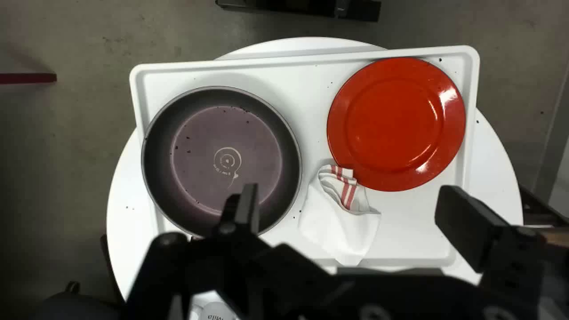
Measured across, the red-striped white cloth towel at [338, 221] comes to 170 millimeters.
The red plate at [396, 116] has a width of 257 millimeters.
